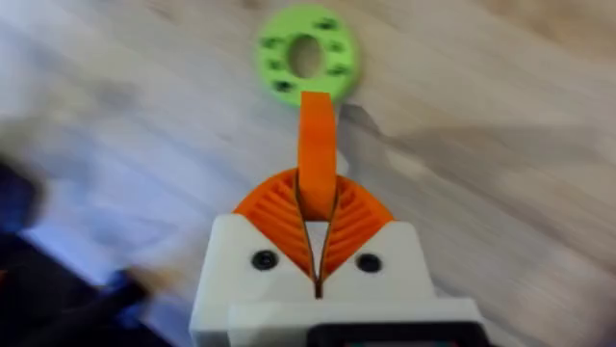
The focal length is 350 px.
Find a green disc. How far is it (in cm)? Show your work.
Location: (302, 20)
Endpoints: (257, 59), (357, 48)
Size in the image = √((357 - 257)² + (59 - 48)²) = 101 px
Physical size ≈ 8.9 cm
Distance = focal length × physical size / size in the image = 350 × 8.9 / 101 = 30.8 cm
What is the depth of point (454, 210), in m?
0.311
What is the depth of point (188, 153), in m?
0.360
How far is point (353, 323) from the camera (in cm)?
10.2
